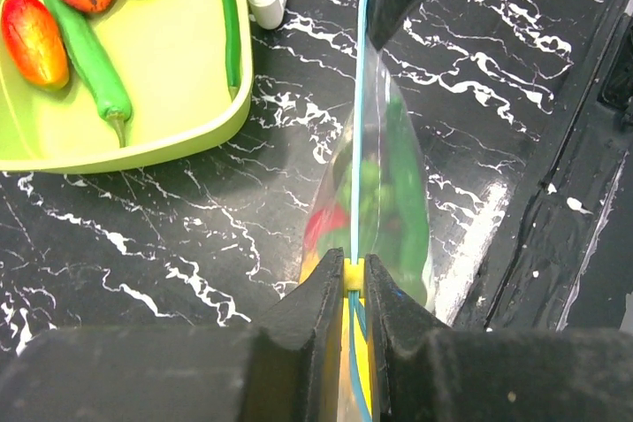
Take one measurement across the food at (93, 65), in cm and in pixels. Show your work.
True size ≈ 3.5 cm
Endpoints: (78, 74), (108, 58)
Apparent size = sqrt((108 - 78)^2 + (74 - 58)^2) = 34 px
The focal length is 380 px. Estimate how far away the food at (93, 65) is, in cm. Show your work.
Distance = focal length * true size / apparent size = 380 * 3.5 / 34 = 39.1 cm
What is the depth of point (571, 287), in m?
0.392
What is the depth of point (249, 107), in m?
0.401
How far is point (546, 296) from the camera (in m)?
0.391
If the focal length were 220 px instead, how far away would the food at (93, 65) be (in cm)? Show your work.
Distance = focal length * true size / apparent size = 220 * 3.5 / 34 = 22.6 cm
